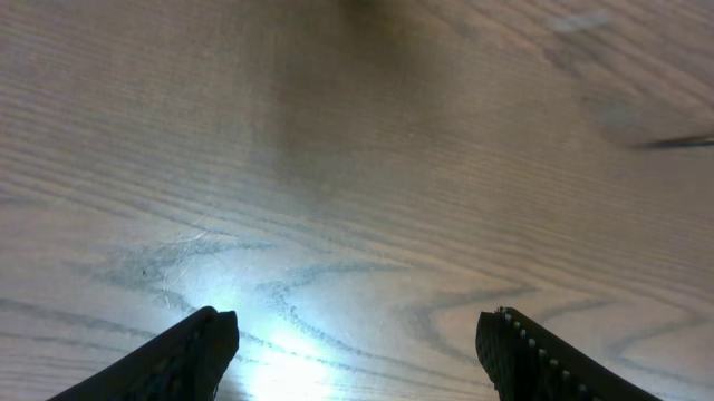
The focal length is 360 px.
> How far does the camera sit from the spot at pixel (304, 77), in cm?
25.1 cm
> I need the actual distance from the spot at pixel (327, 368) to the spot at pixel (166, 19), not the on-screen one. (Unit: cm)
26.6 cm
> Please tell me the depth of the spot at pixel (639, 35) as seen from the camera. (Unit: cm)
30.3 cm
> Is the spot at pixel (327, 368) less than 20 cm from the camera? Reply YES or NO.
NO
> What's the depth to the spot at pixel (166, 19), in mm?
230 mm
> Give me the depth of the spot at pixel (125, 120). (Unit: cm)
23.1 cm
